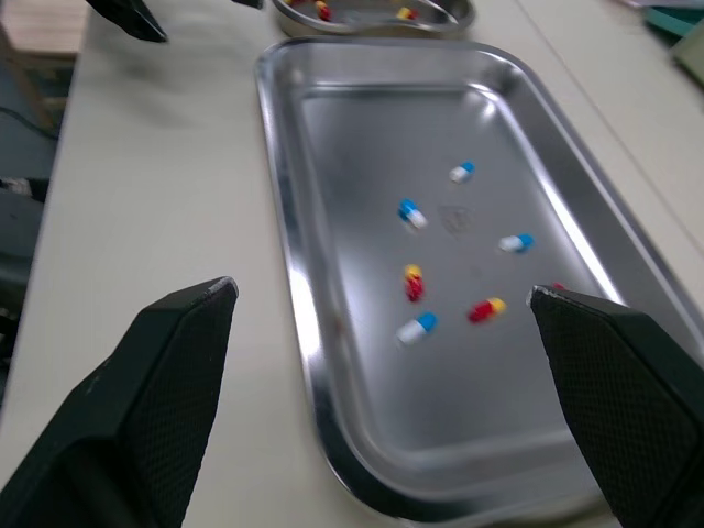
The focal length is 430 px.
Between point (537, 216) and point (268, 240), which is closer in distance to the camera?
point (268, 240)

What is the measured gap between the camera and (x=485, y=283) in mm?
245

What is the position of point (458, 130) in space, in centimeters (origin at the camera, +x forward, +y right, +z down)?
(31.4, 7.7, -10.0)

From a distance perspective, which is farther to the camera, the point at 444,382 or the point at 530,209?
the point at 530,209

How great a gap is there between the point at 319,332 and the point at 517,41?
0.362 meters

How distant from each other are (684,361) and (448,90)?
1.030ft

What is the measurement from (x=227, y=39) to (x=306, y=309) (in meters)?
0.250

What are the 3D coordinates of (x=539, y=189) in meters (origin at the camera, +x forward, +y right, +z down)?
(0.295, 0.129, -0.053)

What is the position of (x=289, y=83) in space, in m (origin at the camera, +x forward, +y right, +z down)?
(0.299, -0.044, -0.128)

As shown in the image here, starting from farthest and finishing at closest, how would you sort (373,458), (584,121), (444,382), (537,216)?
1. (584,121)
2. (537,216)
3. (444,382)
4. (373,458)

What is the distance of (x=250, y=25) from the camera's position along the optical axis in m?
0.344

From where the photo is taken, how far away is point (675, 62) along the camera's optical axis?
17.02 inches

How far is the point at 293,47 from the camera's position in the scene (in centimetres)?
30.1

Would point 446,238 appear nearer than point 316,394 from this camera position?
No

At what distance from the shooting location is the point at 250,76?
31.1 centimetres

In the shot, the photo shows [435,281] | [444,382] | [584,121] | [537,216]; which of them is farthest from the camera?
[584,121]

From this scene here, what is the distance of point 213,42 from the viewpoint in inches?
12.84

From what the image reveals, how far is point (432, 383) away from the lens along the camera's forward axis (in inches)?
8.21

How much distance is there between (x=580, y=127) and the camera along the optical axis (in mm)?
343

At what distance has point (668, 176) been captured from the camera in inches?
12.90

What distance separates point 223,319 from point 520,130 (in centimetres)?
30.2

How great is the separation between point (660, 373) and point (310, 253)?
6.87 inches

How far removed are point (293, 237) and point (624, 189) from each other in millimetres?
251
